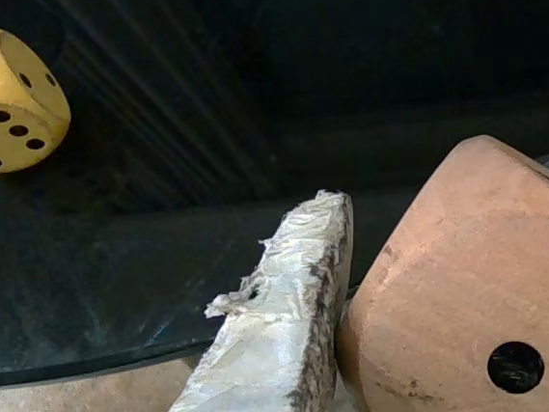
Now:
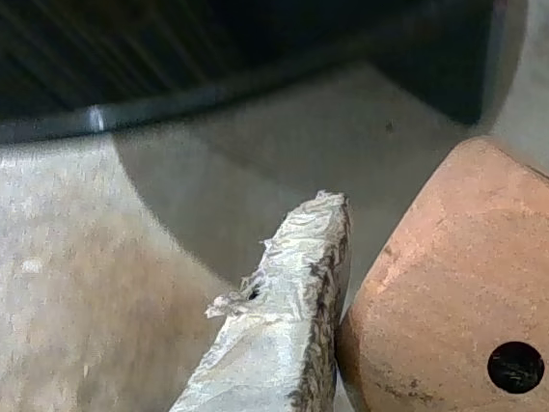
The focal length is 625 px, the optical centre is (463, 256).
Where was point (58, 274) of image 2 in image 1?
hidden
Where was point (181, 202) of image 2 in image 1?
hidden
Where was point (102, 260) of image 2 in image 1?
hidden
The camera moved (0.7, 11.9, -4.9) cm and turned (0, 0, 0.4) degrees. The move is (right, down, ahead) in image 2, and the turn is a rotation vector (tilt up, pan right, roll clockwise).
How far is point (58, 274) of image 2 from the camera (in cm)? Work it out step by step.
Same point in image 1: hidden, so can't triangulate
Depth ≈ 78.2 cm
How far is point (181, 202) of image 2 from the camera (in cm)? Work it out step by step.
Same point in image 1: hidden, so can't triangulate
Depth ≈ 79.8 cm
